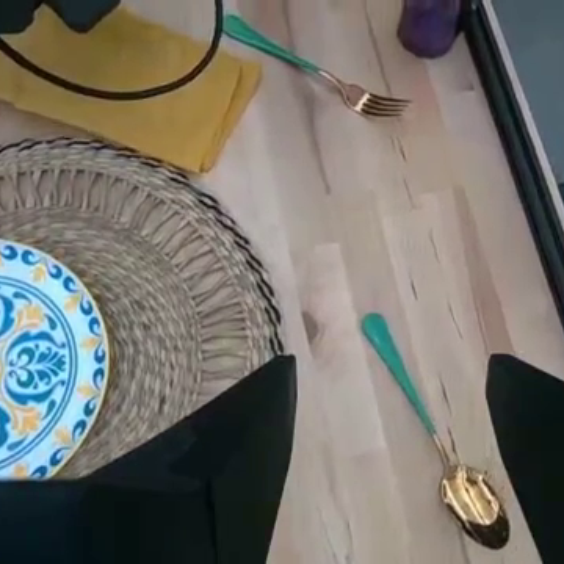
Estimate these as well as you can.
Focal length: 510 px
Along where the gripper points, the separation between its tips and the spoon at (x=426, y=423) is 25.5 centimetres.
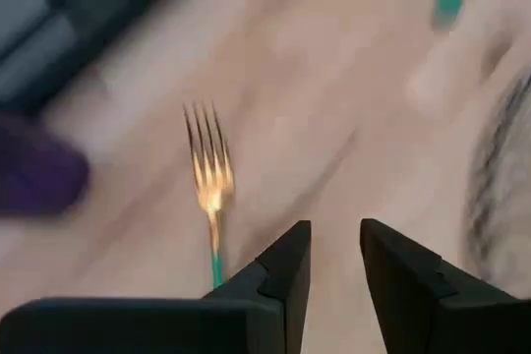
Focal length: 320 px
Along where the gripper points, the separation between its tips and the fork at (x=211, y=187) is 10.8 centimetres.
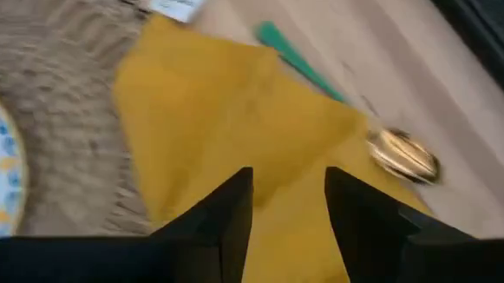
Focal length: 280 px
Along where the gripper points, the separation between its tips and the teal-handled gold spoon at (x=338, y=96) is 15.8 centimetres.
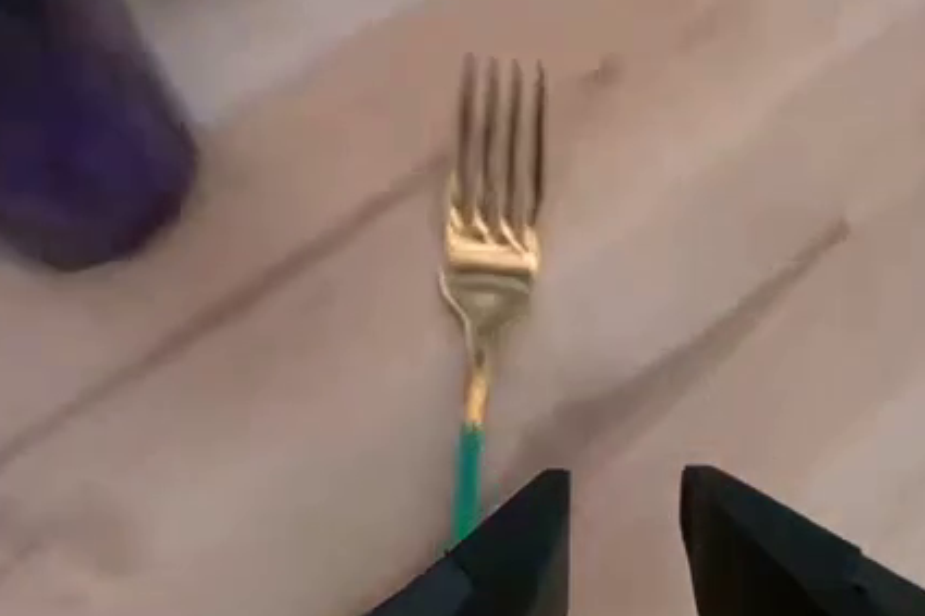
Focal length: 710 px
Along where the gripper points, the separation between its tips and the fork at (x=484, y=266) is 9.1 centimetres.
